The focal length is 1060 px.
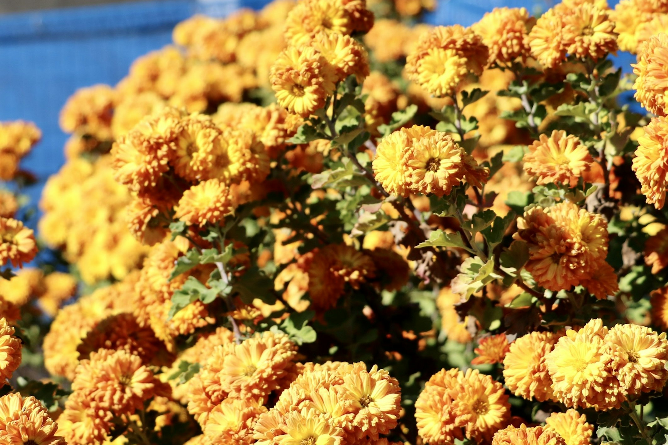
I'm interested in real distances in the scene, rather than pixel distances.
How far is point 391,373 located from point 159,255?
45 cm

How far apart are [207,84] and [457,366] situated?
1.27m

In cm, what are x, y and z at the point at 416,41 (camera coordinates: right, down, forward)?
(15, -33, 193)

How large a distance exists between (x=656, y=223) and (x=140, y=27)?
4.83m

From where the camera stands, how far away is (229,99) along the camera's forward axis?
2822 millimetres

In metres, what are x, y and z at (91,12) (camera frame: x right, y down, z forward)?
(-1.49, -1.29, 6.41)

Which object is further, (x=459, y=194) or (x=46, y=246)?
(x=46, y=246)

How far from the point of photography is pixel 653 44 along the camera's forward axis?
1.33 m

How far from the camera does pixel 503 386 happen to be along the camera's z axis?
5.23 feet

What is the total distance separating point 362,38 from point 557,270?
687mm

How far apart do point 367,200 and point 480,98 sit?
30cm

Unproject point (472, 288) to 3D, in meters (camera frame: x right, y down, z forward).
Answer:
(0.19, 0.09, 1.50)

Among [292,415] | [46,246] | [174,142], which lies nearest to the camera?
[292,415]

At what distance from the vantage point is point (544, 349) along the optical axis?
142cm

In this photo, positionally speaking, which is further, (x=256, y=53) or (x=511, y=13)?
(x=256, y=53)

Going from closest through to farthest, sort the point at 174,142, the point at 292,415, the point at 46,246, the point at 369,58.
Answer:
the point at 292,415, the point at 174,142, the point at 369,58, the point at 46,246

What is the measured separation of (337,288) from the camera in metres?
1.79

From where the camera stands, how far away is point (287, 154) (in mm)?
2019

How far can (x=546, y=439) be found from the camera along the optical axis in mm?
1328

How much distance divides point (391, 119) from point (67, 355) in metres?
0.74

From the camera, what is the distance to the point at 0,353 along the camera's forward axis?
4.97 feet

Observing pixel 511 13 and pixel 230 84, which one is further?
pixel 230 84

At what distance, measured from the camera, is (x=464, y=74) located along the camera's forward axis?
1.67m
